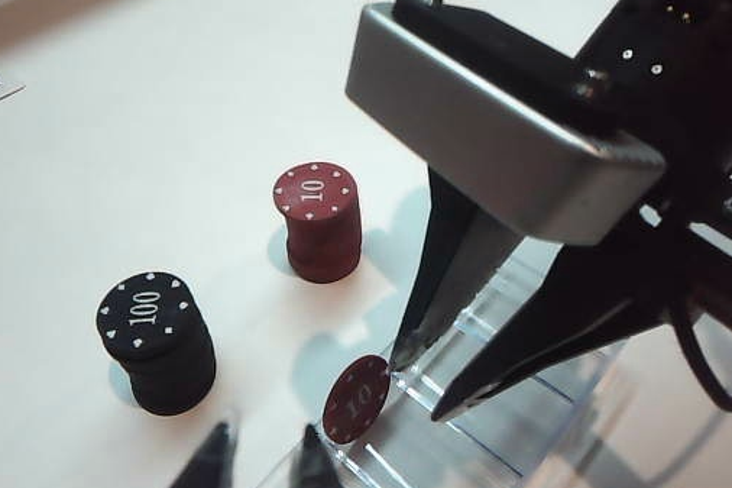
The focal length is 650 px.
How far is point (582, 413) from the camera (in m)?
0.284
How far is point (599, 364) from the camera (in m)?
0.299
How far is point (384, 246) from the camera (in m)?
0.353
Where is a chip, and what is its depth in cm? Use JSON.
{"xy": [359, 396], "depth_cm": 26.8}
